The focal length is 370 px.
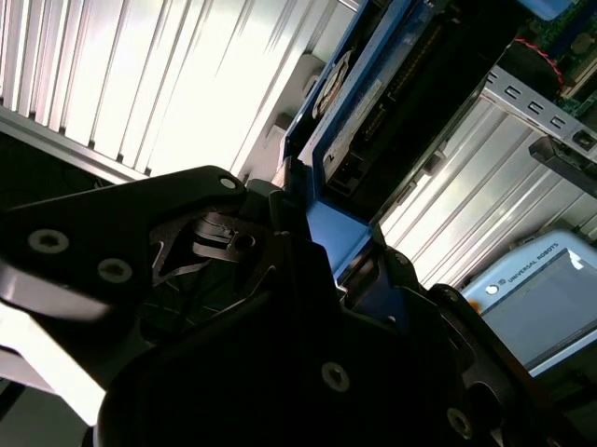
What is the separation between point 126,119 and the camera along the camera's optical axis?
0.47 meters

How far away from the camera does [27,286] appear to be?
6.3 cm

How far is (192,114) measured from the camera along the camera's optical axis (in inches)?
18.00

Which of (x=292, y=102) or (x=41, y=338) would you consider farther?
(x=292, y=102)

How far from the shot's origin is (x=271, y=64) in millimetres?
421

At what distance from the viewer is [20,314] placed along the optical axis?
6.5cm

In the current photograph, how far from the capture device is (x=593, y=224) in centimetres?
49.8

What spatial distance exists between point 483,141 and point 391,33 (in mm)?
372

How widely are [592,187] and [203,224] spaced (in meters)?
0.36

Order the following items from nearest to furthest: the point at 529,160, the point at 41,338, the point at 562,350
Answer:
the point at 41,338, the point at 529,160, the point at 562,350

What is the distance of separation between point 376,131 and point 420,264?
0.46 meters

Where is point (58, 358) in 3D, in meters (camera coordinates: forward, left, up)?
(0.065, 0.043, -0.024)

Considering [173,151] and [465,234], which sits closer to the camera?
[173,151]

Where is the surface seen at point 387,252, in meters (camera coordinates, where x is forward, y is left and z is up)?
(0.128, -0.031, -0.011)

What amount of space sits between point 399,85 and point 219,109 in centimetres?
36.6

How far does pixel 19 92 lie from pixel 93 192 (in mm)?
507

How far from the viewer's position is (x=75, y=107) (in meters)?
0.46

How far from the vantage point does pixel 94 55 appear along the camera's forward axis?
1.407 feet

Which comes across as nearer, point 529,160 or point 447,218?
point 529,160

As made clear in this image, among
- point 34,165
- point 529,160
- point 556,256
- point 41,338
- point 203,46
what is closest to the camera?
point 41,338

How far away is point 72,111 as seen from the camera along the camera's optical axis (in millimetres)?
466

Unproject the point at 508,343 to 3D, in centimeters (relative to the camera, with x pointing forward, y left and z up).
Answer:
(58.4, -33.8, -19.5)

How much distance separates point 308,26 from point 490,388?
396 mm
